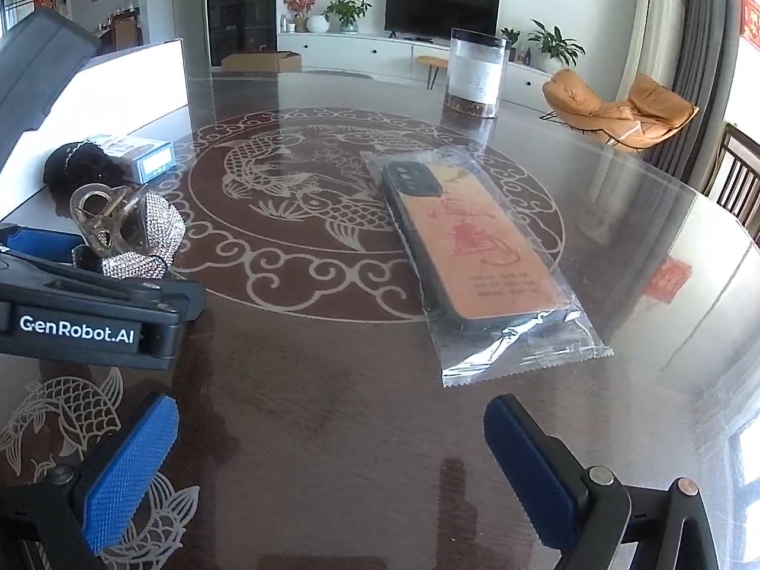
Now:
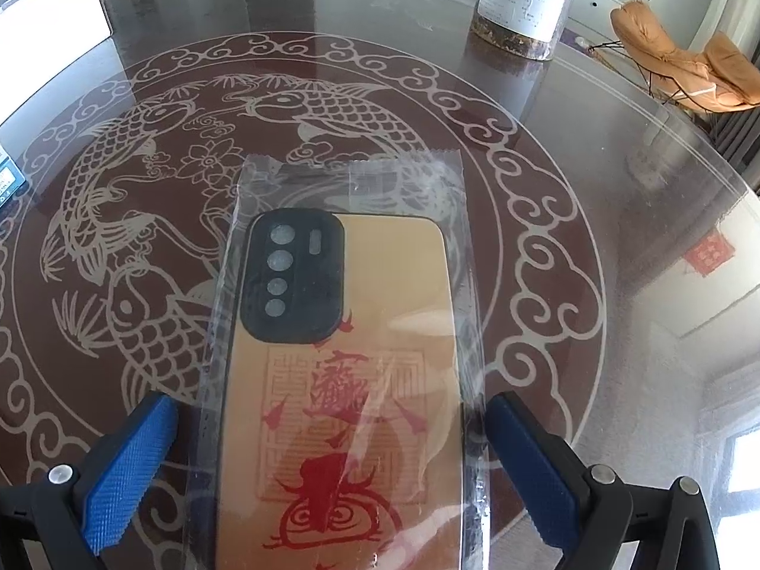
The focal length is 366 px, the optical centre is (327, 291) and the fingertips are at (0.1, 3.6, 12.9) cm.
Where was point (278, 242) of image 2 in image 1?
[401, 171]
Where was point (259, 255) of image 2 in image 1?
[396, 174]
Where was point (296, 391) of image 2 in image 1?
[437, 208]
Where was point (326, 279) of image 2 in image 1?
[429, 182]
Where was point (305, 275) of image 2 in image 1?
[419, 179]
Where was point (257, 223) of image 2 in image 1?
[388, 166]
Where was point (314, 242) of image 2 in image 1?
[417, 172]
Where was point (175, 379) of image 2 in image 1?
[361, 223]
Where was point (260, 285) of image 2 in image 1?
[401, 182]
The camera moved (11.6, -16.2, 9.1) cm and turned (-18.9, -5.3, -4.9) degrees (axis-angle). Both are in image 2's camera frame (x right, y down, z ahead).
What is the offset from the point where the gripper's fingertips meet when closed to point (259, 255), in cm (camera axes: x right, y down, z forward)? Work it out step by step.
Match in image 1: (396, 174)
Lens distortion: small
With the camera's turn undone = (396, 174) rotated by (18.9, 5.3, 4.9) degrees = (466, 23)
Parallax in y = 23 − 255 = -232 px
Pixels from centre = 23 − 291 = -268 px
Depth = (focal length × move down − pixels from centre × move ahead) ÷ parallax = (366 × (-16.2) − (-268) × 9.1) ÷ (-232) = (-5929.2 − (-2438.8)) ÷ (-232) = -3490.4 ÷ (-232) = 15.0 cm
Right of the camera = (x − centre x) × depth ÷ focal length = (259 − 327) × 15.0 ÷ 366 = -2.8 cm
Down from the camera = (y − centre y) × depth ÷ focal length = (255 − 291) × 15.0 ÷ 366 = -1.5 cm
Offset = (right, down, depth) − fingertips = (-2.8, -1.5, 15.0) − (0.1, 3.6, 12.9) = (-2.9, -5.1, 2.1) cm
Between the fingers? no
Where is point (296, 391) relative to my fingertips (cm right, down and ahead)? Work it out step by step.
Match in image 1: (437, 208)
Lens distortion: small
With the camera's turn undone = (437, 208) rotated by (18.9, 5.3, 4.9) degrees = (508, 73)
Parallax in y = 73 − 391 = -318 px
Pixels from centre = 73 − 291 = -218 px
Depth = (focal length × move down − pixels from centre × move ahead) ÷ parallax = (366 × (-16.2) − (-218) × 9.1) ÷ (-318) = (-5929.2 − (-1983.8)) ÷ (-318) = -3945.4 ÷ (-318) = 12.4 cm
Right of the camera = (x − centre x) × depth ÷ focal length = (296 − 327) × 12.4 ÷ 366 = -1.1 cm
Down from the camera = (y − centre y) × depth ÷ focal length = (391 − 291) × 12.4 ÷ 366 = 3.4 cm
Offset = (right, down, depth) − fingertips = (-1.1, 3.4, 12.4) − (0.1, 3.6, 12.9) = (-1.2, -0.2, -0.5) cm
Between the fingers? yes
